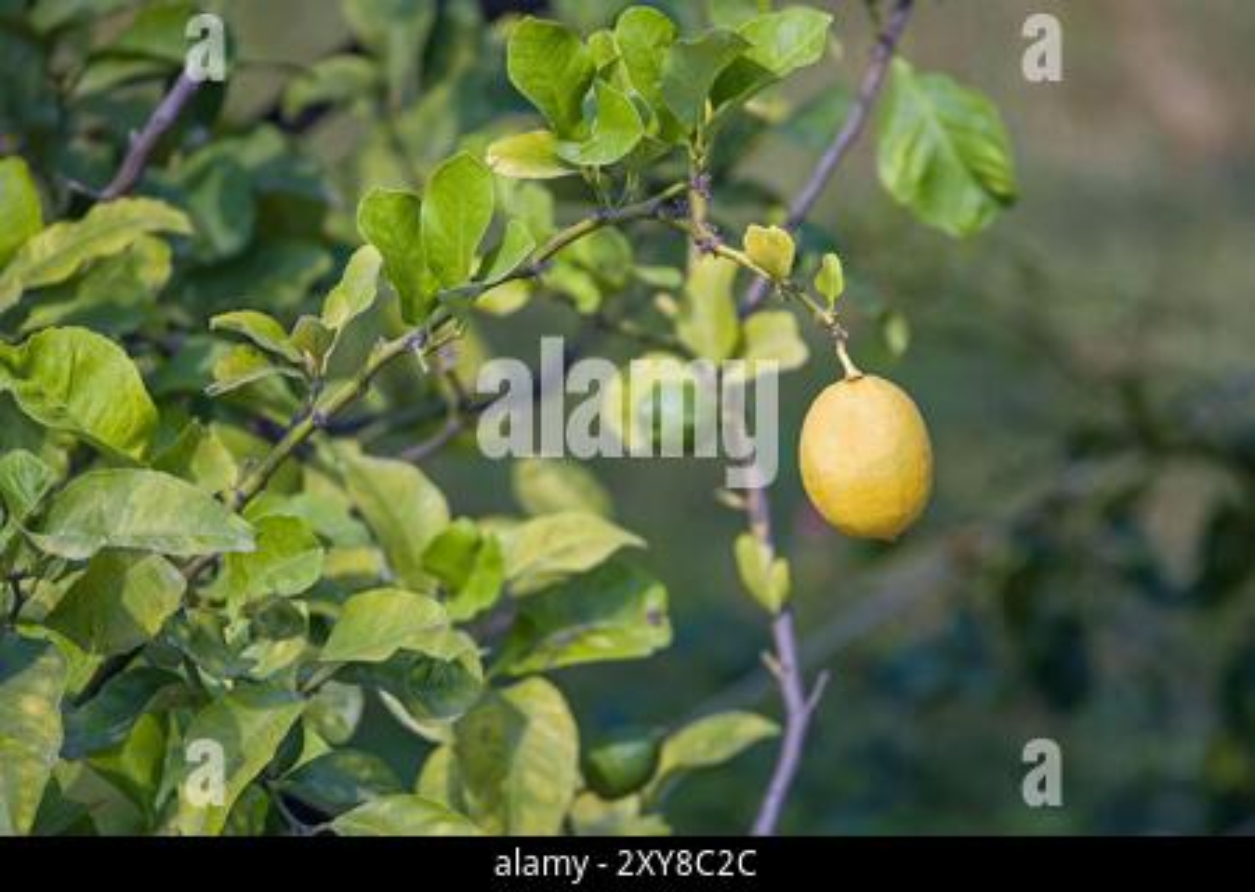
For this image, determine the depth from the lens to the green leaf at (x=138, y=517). 1.605 metres
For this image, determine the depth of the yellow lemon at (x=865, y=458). 1.597 metres
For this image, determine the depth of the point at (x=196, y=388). 1.958 metres
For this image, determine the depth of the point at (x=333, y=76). 2.321 metres
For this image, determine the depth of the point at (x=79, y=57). 2.194 metres
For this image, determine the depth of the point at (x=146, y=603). 1.632 metres
